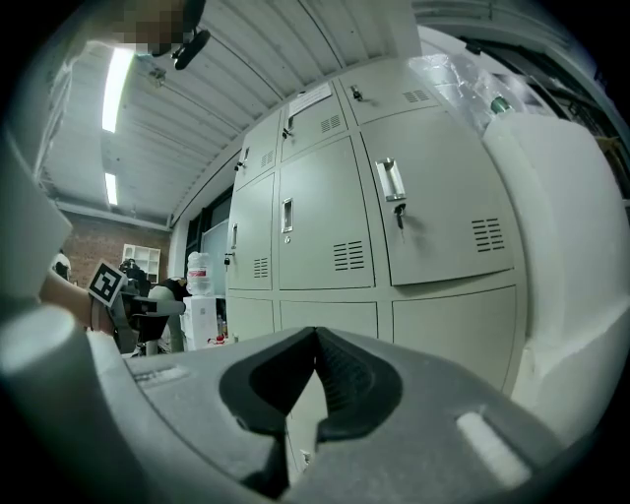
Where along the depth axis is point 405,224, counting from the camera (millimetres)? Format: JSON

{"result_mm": 255}

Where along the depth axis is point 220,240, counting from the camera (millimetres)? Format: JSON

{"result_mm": 2196}

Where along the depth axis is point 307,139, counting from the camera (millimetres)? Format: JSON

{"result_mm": 446}

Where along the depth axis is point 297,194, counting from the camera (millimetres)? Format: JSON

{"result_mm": 426}

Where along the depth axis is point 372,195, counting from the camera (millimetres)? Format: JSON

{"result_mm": 313}

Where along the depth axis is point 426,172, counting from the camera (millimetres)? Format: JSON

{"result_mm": 246}

